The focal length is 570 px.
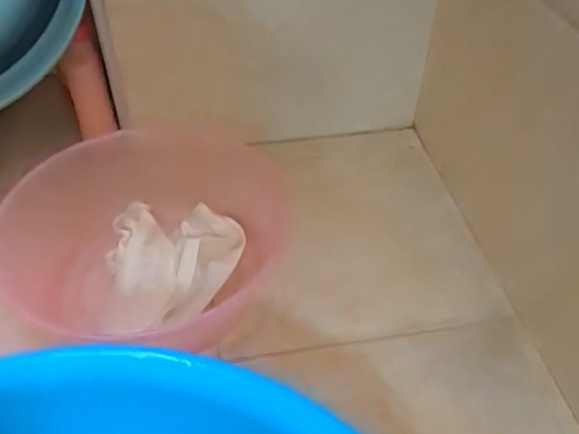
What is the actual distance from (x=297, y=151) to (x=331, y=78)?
0.117 meters

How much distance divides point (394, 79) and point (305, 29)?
0.147m

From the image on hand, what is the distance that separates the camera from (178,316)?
1.986 feet

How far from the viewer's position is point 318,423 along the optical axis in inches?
13.95

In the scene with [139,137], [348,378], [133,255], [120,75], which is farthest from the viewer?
[120,75]

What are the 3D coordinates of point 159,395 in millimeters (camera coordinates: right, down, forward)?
(-86, 117, 375)

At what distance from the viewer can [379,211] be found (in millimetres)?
754

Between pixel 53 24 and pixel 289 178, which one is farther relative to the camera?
pixel 289 178

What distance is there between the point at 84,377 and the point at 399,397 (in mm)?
304

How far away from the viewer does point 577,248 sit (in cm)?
55.2

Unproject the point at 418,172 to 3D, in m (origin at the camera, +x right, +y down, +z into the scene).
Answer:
(0.183, -0.063, 0.806)

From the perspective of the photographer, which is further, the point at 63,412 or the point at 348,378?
the point at 348,378

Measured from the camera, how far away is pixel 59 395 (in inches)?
14.87

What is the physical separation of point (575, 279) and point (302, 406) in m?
0.343

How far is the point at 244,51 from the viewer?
765 mm

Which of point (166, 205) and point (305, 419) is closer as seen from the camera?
point (305, 419)

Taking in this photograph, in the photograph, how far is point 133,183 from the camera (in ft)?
2.568

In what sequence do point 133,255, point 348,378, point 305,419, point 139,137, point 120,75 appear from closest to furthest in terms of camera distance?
point 305,419 → point 348,378 → point 133,255 → point 139,137 → point 120,75

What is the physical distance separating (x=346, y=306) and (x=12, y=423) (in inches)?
13.76

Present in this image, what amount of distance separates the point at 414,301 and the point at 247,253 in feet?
0.645

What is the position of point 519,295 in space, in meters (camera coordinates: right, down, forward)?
(0.242, 0.083, 0.600)

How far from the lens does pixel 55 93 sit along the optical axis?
844 millimetres

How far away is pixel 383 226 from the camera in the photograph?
730 mm
